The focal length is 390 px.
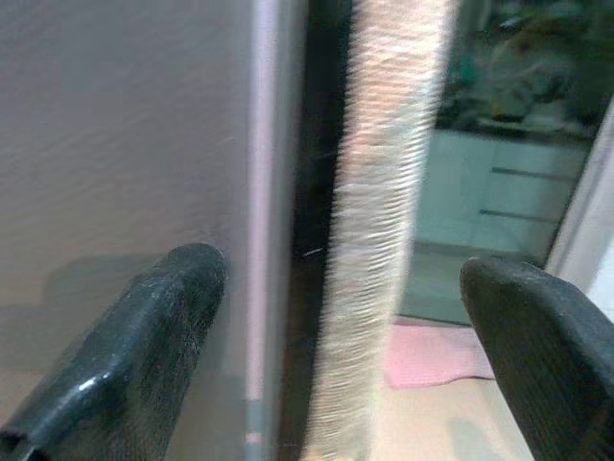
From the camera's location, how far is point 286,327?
0.110 m

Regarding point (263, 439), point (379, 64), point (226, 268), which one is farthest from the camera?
point (263, 439)

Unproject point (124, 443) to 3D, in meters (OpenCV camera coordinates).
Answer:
(-0.029, 0.033, 0.060)

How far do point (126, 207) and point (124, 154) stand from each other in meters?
0.014

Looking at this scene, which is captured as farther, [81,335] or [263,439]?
[263,439]

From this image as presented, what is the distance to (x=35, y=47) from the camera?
82 millimetres

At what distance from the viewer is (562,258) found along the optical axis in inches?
41.23

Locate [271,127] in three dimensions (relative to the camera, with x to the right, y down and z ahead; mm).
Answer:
(-9, -24, 87)

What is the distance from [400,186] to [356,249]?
0.064 feet

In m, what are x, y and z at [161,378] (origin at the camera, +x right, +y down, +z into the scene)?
(-0.027, 0.026, 0.069)

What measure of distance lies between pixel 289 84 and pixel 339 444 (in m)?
0.117

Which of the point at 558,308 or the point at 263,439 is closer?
the point at 558,308

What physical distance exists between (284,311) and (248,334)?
0.042ft

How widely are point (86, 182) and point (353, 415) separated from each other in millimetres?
105

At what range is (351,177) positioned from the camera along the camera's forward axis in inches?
3.62

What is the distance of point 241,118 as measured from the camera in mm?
87

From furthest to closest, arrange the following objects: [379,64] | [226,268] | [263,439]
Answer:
1. [263,439]
2. [226,268]
3. [379,64]

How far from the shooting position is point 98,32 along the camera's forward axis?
8.1 cm

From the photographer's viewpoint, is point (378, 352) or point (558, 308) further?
point (378, 352)

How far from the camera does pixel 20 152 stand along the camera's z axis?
0.306 ft

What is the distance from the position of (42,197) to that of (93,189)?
0.014 meters

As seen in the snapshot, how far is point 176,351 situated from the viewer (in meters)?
0.074

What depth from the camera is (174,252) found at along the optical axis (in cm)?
9.6
